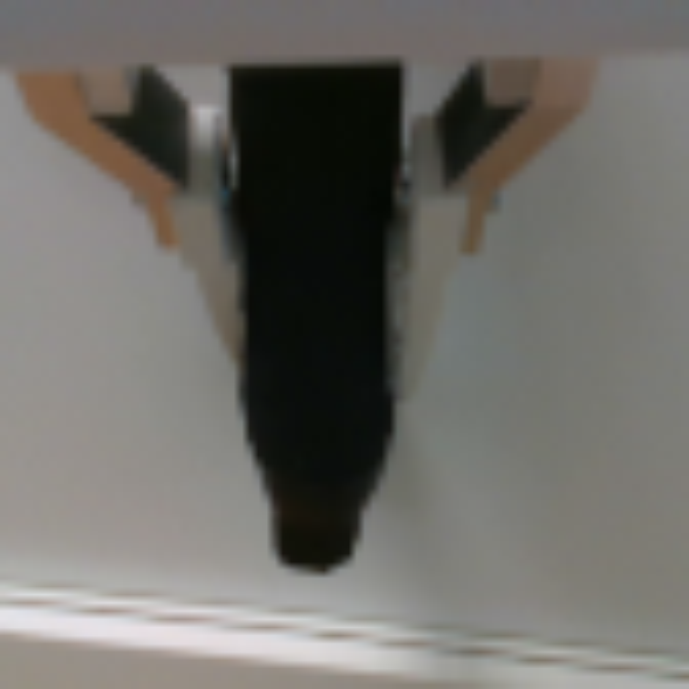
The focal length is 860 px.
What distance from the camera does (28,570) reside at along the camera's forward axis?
312 millimetres

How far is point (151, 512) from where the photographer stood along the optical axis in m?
0.301

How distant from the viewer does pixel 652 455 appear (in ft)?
0.994

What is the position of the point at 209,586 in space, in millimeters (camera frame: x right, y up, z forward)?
(-52, -87, 314)

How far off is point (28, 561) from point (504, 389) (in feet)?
0.589

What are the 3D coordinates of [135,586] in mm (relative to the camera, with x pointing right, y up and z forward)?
(-78, -87, 312)

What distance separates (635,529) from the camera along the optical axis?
12.33 inches

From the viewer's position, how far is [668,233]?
27.7cm

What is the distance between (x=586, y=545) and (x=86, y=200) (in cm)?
21.0

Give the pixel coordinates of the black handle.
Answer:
(332, 307)

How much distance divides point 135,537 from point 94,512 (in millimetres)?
17

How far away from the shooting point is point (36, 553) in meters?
0.310

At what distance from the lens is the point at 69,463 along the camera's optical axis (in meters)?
0.296

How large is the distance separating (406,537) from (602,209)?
0.436ft

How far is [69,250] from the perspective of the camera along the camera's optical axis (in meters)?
0.275
